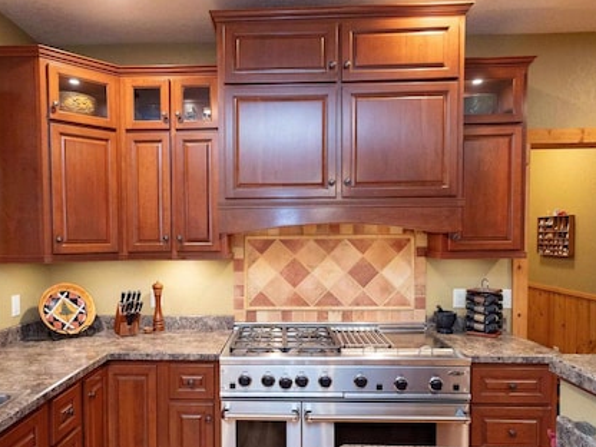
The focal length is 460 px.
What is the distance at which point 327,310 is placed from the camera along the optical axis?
112 inches

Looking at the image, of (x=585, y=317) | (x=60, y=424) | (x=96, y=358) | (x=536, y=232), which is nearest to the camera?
(x=60, y=424)

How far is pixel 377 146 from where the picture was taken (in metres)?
2.43

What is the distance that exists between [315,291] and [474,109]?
1.40 m

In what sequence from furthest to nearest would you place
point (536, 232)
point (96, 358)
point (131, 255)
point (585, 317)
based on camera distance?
point (536, 232) > point (585, 317) > point (131, 255) > point (96, 358)

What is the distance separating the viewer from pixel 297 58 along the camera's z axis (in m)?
2.44

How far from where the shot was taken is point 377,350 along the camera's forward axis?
2.29 m

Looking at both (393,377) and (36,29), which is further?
(36,29)

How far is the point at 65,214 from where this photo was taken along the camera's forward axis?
2.44m

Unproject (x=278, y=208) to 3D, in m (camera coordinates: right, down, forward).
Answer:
(-0.10, -0.07, 2.43)

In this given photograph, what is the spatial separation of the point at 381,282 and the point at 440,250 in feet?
1.43

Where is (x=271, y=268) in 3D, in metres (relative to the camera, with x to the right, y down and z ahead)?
(-0.17, 0.29, 2.89)

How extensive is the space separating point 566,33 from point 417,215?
1574mm

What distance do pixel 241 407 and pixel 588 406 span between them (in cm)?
155

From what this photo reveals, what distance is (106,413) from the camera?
90.0 inches

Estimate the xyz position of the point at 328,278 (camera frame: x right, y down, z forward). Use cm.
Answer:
(19, 35, 287)

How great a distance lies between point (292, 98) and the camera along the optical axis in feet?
7.99

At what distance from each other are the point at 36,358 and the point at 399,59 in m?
2.36

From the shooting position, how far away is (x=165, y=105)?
2.66 meters

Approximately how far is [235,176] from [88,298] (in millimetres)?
1217

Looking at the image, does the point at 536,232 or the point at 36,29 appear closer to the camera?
the point at 36,29

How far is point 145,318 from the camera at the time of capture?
9.47 ft
